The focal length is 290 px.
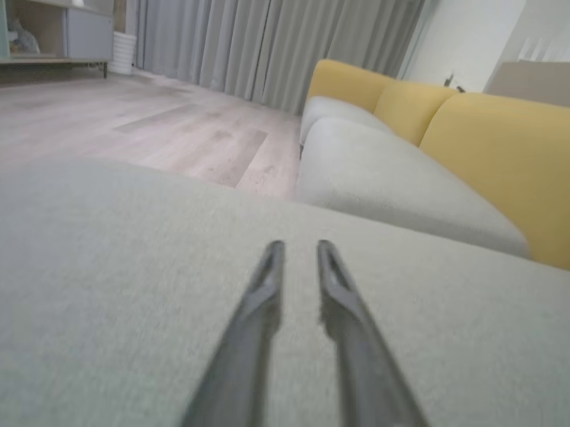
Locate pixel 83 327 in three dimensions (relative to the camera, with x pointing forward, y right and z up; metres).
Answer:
(0.174, -0.122, -0.069)

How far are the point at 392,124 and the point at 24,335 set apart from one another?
222.4 centimetres

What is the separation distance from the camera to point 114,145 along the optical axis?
1367 millimetres

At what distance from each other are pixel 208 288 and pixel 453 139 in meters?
1.378

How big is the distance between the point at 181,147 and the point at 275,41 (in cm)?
238.3

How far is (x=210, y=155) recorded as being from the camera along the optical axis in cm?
158.0

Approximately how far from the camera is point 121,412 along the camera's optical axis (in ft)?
0.458

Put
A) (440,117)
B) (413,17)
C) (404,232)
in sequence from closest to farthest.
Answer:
(404,232) < (440,117) < (413,17)

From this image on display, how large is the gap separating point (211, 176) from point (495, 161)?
1125 mm

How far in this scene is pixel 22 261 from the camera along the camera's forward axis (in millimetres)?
208

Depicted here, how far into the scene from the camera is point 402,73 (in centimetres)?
316.6

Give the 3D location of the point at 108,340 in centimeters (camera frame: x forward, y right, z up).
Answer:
(17.0, -10.4, -7.5)

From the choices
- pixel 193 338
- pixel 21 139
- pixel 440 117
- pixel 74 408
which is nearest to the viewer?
pixel 74 408

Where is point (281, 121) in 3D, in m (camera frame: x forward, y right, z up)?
(2.891, -0.037, 0.901)

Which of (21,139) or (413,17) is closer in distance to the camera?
(21,139)

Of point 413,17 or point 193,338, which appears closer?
point 193,338

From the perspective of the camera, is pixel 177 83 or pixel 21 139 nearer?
pixel 21 139

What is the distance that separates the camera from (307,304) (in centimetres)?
23.0

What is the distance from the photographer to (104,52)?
94.93 inches

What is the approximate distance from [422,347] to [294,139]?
7.594 feet

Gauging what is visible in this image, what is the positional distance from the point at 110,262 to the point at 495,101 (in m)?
1.404

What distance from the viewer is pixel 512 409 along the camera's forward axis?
183 mm

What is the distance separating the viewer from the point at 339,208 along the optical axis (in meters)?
0.641
